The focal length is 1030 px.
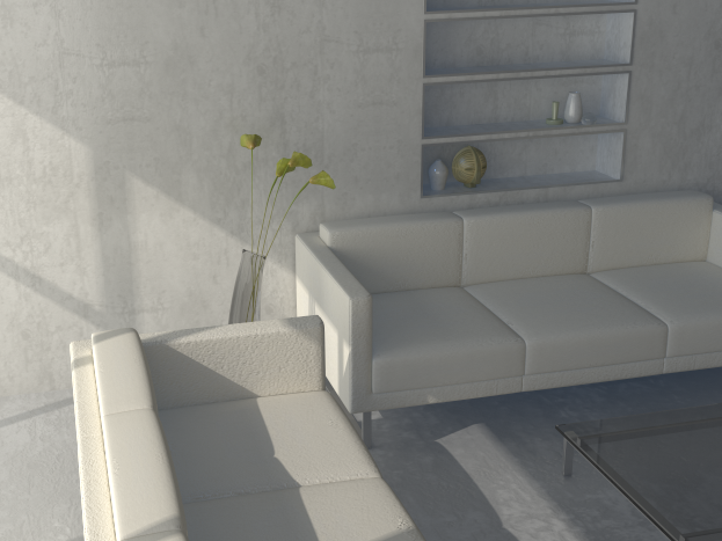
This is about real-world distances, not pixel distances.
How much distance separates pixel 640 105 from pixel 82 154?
2.37m

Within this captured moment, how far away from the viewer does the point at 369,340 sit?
356cm

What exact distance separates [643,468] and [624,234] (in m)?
1.43

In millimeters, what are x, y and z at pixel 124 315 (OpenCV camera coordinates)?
(-964, 184, 4135)

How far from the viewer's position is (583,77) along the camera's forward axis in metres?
4.64

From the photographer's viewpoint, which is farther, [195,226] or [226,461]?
[195,226]

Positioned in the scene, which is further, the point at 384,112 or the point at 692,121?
the point at 692,121

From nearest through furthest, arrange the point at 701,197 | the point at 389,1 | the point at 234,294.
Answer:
the point at 234,294
the point at 389,1
the point at 701,197

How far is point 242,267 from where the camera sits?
148 inches

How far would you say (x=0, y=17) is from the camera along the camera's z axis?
3.65 m

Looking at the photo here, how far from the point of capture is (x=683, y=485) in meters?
3.13

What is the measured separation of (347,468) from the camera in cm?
284

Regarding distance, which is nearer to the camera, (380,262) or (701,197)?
(380,262)

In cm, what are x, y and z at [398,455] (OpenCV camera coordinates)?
(13, 66, 366)

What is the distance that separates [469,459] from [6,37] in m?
2.26

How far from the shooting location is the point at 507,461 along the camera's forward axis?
11.9 ft

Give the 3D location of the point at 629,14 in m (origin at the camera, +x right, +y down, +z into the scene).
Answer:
(1.12, -1.07, 4.41)

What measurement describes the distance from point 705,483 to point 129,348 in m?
1.75

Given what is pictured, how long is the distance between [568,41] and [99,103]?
206 centimetres

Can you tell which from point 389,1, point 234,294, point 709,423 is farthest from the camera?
point 389,1

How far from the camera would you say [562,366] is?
12.5ft

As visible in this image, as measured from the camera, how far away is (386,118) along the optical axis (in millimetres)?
4204

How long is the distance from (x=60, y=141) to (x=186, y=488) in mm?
1692
